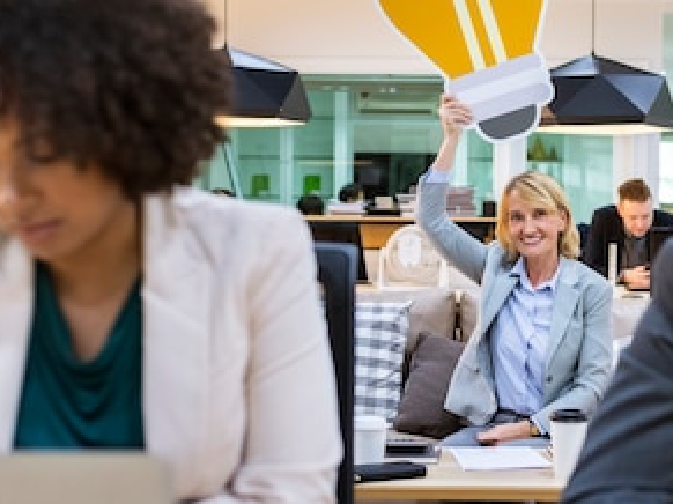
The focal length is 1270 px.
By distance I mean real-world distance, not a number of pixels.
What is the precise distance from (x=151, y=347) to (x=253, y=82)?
498cm

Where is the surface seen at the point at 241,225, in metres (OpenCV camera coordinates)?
(-0.11, -0.03, 1.47)

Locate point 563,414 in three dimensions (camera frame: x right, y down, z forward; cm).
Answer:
(49, 35, 271)

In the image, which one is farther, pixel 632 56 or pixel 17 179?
pixel 632 56

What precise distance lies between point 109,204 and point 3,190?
0.42 feet

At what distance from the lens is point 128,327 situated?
1452 mm

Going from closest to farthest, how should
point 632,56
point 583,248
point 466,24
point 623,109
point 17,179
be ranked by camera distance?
point 17,179, point 466,24, point 623,109, point 583,248, point 632,56

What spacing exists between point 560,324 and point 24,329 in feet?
8.43

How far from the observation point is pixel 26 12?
136 centimetres

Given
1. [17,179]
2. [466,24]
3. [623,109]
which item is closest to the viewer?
[17,179]

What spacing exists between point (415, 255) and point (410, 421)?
2.81 meters

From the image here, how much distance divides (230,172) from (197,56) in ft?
31.4

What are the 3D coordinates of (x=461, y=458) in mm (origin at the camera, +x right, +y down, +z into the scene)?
(303, 505, 3069)

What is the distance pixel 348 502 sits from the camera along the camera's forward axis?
6.29 ft

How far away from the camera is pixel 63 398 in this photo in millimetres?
1455

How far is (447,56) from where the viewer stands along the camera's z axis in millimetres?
3409

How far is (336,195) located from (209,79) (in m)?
10.1

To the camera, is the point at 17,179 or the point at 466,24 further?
the point at 466,24

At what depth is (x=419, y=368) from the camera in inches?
167

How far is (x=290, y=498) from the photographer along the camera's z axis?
1.39m

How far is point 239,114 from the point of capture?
6.47 meters

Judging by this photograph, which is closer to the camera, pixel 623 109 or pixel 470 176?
pixel 623 109

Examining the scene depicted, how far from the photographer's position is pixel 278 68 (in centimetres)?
642
